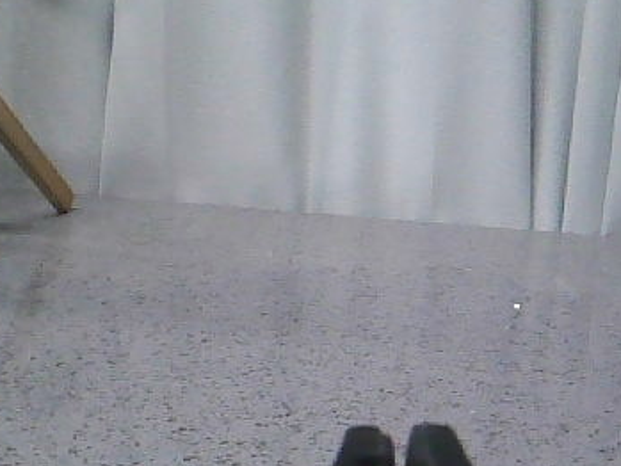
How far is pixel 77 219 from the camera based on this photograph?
0.712 metres

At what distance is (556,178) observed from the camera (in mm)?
723

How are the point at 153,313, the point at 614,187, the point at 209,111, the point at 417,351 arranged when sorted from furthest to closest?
the point at 209,111 > the point at 614,187 > the point at 153,313 > the point at 417,351

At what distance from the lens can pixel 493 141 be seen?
0.719 m

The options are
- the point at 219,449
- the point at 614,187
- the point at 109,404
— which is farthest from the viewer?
the point at 614,187

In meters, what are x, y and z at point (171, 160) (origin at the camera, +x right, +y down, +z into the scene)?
(-0.118, -0.062, 0.768)

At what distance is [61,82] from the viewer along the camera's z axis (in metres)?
0.769

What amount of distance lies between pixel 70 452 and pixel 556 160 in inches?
19.29

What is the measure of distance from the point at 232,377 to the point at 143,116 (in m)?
0.382

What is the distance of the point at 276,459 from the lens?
35.6cm

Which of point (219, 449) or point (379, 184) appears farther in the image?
point (379, 184)

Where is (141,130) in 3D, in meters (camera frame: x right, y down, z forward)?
(-0.142, -0.087, 0.765)

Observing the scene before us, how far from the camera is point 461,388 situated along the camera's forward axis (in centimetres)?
42.5

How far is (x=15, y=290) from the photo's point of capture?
21.54 inches

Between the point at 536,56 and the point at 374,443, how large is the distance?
2.146 ft

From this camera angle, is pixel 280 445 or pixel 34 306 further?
pixel 34 306

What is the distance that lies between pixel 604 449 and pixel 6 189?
1.949ft

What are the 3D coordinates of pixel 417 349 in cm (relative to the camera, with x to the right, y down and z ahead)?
(5.8, 6.3, 47.1)

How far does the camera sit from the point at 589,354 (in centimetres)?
46.7

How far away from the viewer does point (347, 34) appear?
2.443 ft

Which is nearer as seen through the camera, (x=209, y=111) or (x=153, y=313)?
(x=153, y=313)

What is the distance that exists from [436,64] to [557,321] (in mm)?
275

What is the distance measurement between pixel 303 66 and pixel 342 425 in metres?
0.433
